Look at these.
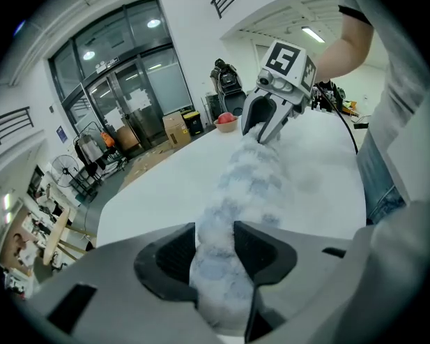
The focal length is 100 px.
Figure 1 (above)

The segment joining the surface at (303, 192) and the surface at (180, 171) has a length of 1.0 feet.
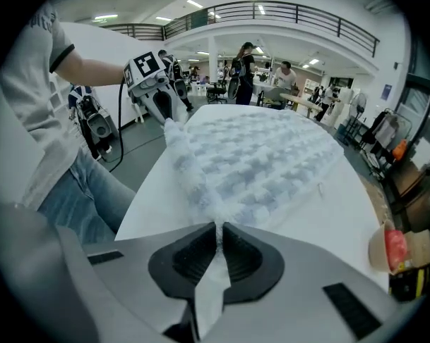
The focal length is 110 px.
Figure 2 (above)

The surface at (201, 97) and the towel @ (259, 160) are 16.3 feet apart.
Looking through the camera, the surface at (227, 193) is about 0.5 feet away.
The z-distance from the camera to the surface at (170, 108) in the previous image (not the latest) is 8.9 feet.
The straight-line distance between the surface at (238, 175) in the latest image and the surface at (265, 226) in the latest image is 0.3 feet.
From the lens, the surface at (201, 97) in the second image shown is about 13.0 feet away.
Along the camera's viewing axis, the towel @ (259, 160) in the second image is 0.6 feet out.
